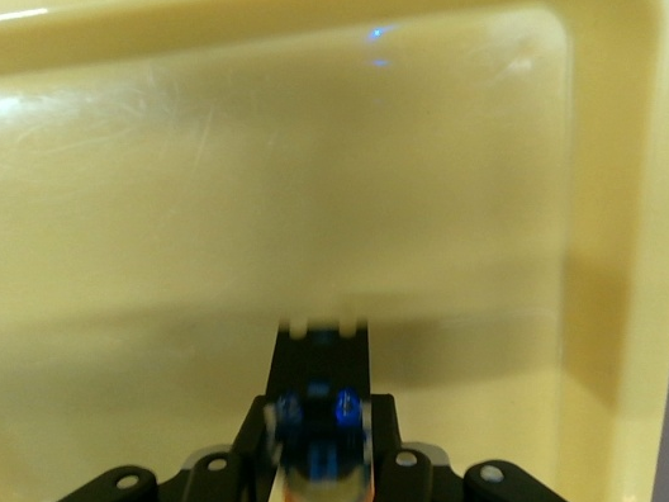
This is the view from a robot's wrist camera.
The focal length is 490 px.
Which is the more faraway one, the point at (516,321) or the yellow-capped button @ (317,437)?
point at (516,321)
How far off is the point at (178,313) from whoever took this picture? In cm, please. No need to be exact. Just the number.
19
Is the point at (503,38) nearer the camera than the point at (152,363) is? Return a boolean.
True
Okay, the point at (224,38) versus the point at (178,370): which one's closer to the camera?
point at (224,38)
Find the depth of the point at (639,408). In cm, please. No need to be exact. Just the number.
15
